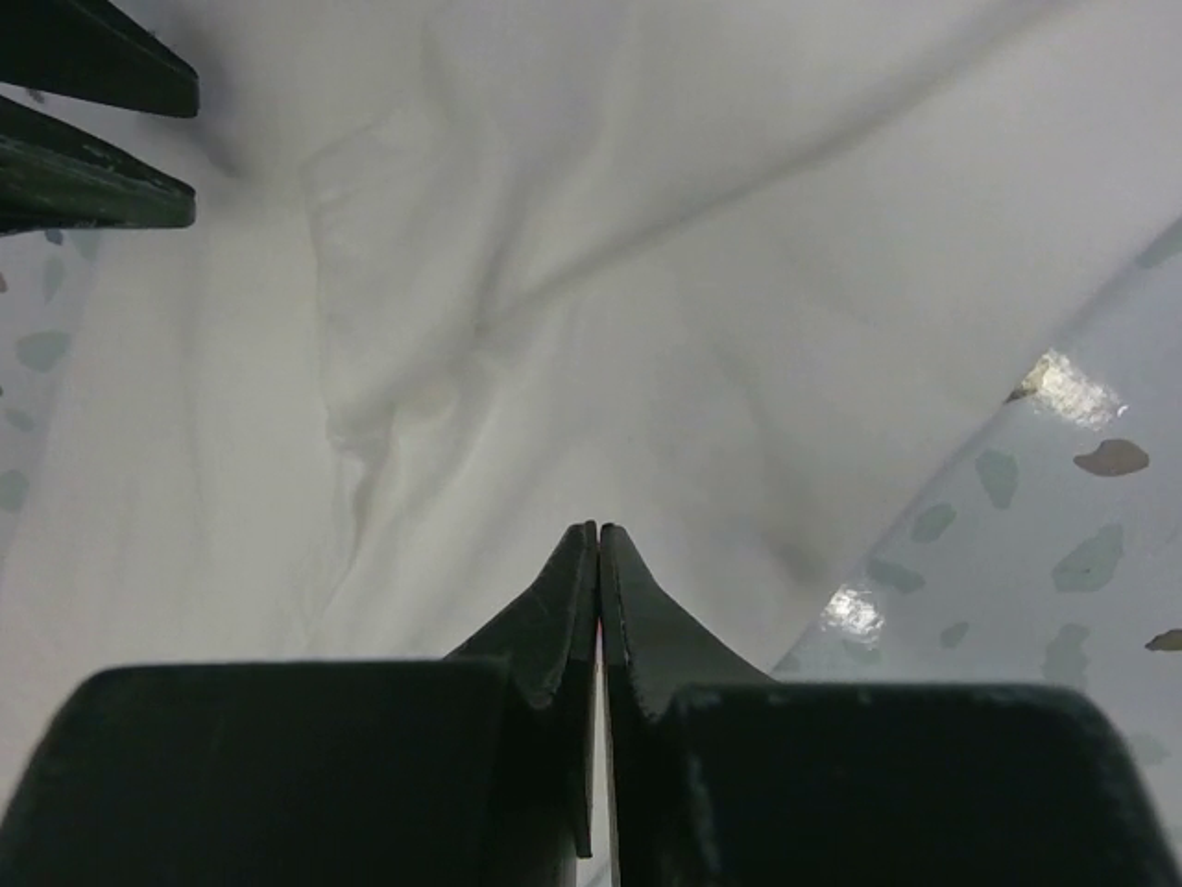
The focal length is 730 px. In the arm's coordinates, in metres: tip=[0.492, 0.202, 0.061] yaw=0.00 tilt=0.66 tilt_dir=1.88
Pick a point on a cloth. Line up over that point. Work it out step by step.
Cloth: at (687, 272)
Where the gripper would land: (638, 484)
Gap right in the image ≈ 0.012 m
Gap up in the image ≈ 0.054 m
Image right, in the arm's axes = (cos(yaw), sin(yaw)) = (cos(0.00), sin(0.00)) = (1.000, 0.000)
Image up, in the arm's axes = (-sin(yaw), cos(yaw)) = (0.000, 1.000)
Move = gap right * image right + gap up * image up = 0.012 * (1.000, 0.000) + 0.054 * (0.000, 1.000) = (0.012, 0.054) m
Target = tip + move = (0.492, 0.202) + (0.012, 0.054) = (0.504, 0.256) m
Length of the move = sqrt(0.012^2 + 0.054^2) = 0.055 m
Lined up already (within 0.02 m)? 0.055 >= 0.02, so no
